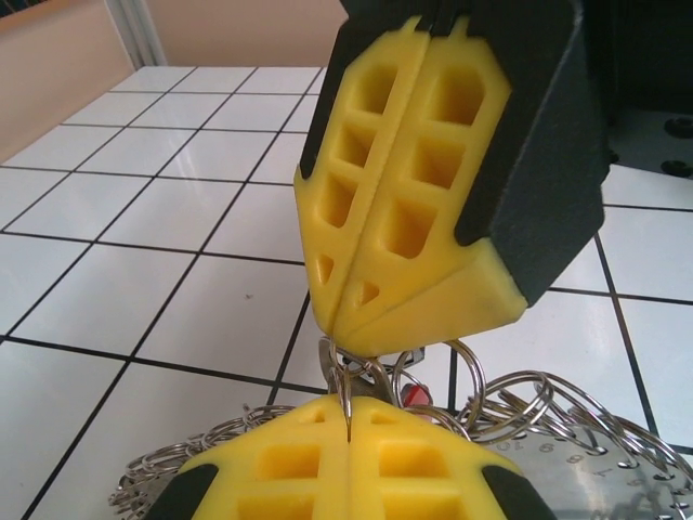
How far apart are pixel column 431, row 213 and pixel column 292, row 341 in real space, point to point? 210 mm
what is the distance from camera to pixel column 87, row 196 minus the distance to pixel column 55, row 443 178 mm
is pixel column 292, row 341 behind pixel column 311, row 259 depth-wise yes
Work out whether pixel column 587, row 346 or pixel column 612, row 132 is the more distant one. pixel column 587, row 346
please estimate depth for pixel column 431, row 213 77 mm
